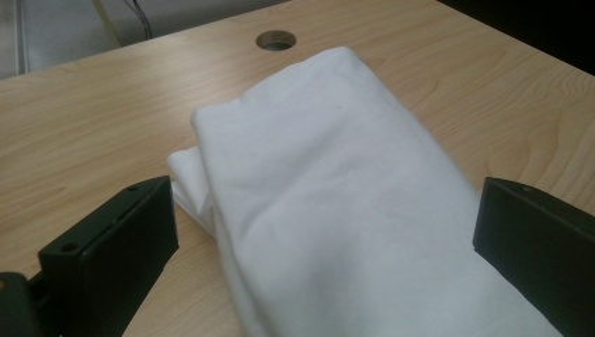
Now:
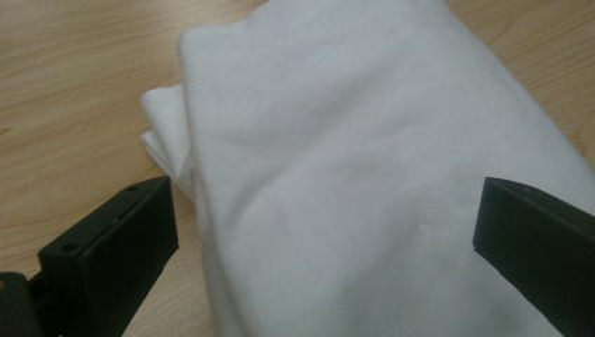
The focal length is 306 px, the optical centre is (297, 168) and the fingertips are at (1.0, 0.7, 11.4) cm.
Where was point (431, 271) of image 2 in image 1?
[369, 261]
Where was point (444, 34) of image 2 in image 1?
[375, 105]
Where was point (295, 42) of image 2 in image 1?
[275, 115]
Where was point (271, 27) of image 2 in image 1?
[258, 104]
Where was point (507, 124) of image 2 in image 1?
[416, 163]
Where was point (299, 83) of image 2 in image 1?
[280, 144]
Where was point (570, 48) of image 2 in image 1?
[481, 100]
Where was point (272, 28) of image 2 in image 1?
[259, 105]
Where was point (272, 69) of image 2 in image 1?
[261, 135]
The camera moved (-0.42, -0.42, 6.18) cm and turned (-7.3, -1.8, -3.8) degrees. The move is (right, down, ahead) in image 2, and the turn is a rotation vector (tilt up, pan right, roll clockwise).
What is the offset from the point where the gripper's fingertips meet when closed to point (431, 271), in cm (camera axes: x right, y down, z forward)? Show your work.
Same point in image 1: (369, 261)
Lens distortion: small
Without the rotation = (369, 261) rotated by (7.3, 1.8, 3.8) degrees = (372, 225)
Shift in x = 372 - 431 = -59 px
Pixels from centre = 372 - 297 = 75 px
Depth = (focal length × move right - pixels from centre × move ahead) / shift = (306 × (-0.42) - 75 × 6.18) / (-59) = (-128.52 - 463.5) / (-59) = -592.02 / (-59) = 10.0 cm
Right of the camera = (x - centre x) × depth / focal length = (431 - 297) × 10.0 / 306 = 4.4 cm
Down from the camera = (y - centre y) × depth / focal length = (271 - 168) × 10.0 / 306 = 3.4 cm
From the fingertips = (right, down, depth) - fingertips = (4.4, 3.4, 10.0) - (1.0, 0.7, 11.4) = (3.4, 2.7, -1.4) cm
Between the fingers? no
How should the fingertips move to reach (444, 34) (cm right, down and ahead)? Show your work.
Same point in image 1: (375, 105)
Lens distortion: small
Without the rotation = (375, 105) rotated by (7.3, 1.8, 3.8) degrees = (394, 68)
Shift in x = 394 - 444 = -50 px
Pixels from centre = 394 - 297 = 97 px
Depth = (focal length × move right - pixels from centre × move ahead) / shift = (306 × (-0.42) - 97 × 6.18) / (-50) = (-128.52 - 599.46) / (-50) = -727.98 / (-50) = 14.6 cm
Right of the camera = (x - centre x) × depth / focal length = (444 - 297) × 14.6 / 306 = 7.0 cm
Down from the camera = (y - centre y) × depth / focal length = (34 - 168) × 14.6 / 306 = -6.4 cm
From the fingertips = (right, down, depth) - fingertips = (7.0, -6.4, 14.6) - (1.0, 0.7, 11.4) = (6.0, -7.1, 3.2) cm
Between the fingers? no
